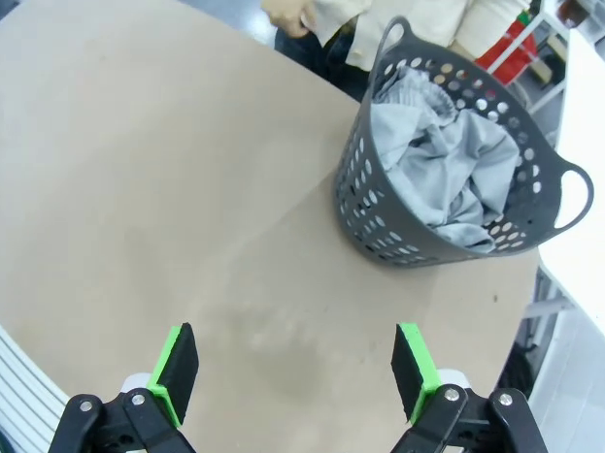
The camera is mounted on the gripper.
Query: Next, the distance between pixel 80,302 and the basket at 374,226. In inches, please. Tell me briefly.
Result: The distance from pixel 80,302 to the basket at 374,226 is 14.4 inches.
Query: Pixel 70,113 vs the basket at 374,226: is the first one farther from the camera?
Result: Yes
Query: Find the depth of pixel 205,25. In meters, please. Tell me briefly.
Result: The distance between the lens and pixel 205,25 is 0.530 meters.
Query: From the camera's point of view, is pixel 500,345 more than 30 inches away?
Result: No
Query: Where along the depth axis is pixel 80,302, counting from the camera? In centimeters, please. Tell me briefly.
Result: Looking through the camera, pixel 80,302 is about 37.4 centimeters away.
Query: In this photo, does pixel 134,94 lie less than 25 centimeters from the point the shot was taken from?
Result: No
